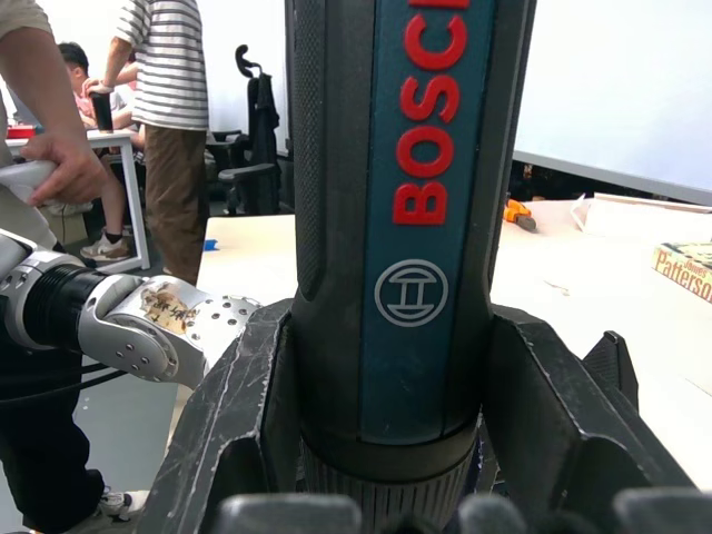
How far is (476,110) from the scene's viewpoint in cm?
6.1

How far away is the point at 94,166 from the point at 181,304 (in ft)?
1.381

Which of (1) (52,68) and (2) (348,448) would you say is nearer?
(2) (348,448)

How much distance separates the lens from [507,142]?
0.210 ft

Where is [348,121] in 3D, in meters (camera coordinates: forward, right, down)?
(0.061, -0.002, -0.020)

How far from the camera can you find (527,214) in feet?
2.307

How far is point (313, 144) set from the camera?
0.211 ft

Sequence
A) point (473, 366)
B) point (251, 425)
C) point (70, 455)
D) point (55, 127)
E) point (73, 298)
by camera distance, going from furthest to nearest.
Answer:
point (70, 455) > point (55, 127) > point (73, 298) > point (473, 366) > point (251, 425)

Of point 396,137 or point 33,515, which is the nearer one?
point 396,137

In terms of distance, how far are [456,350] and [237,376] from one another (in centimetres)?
3.6

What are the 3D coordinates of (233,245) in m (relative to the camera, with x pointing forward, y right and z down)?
(0.603, -0.174, -0.025)

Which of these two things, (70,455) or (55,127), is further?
(70,455)

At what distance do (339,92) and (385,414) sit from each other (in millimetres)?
53

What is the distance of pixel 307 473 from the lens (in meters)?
0.094

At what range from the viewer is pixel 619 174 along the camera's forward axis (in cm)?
94.4

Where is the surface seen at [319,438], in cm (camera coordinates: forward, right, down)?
(8.3, -0.8, 3.3)

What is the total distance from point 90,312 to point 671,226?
705 mm

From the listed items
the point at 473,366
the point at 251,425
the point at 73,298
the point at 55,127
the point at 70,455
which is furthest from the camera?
the point at 70,455

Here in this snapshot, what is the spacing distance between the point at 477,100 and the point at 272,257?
20.40 inches

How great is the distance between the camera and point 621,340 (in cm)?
12.9

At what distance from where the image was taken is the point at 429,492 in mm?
84

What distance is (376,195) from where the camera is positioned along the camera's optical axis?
0.206ft
